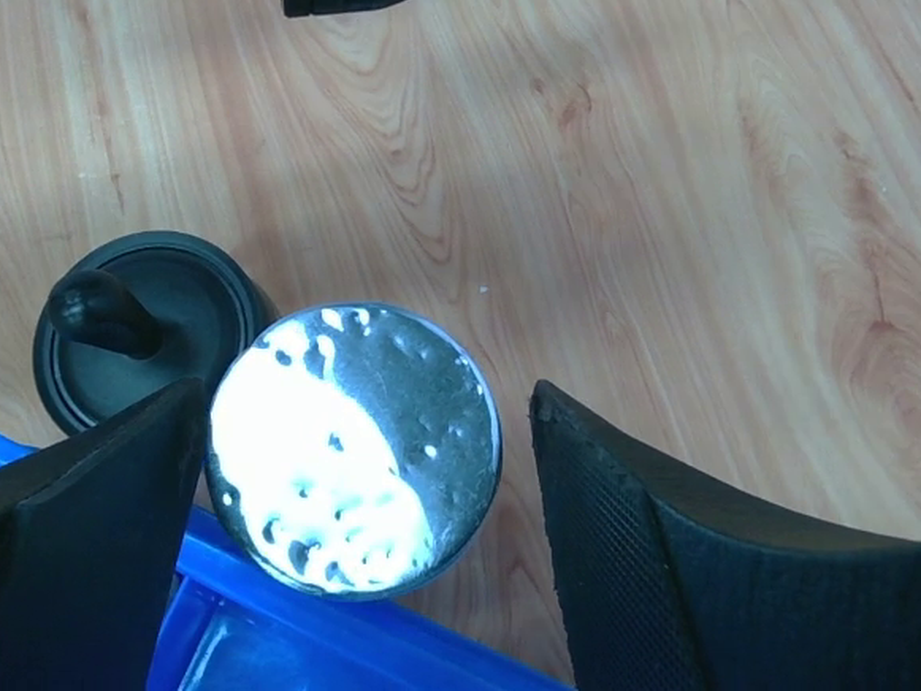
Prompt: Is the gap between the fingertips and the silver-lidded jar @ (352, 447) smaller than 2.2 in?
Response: Yes.

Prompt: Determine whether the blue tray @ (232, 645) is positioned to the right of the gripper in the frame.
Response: No.

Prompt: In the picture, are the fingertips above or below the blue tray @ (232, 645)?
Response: Above.

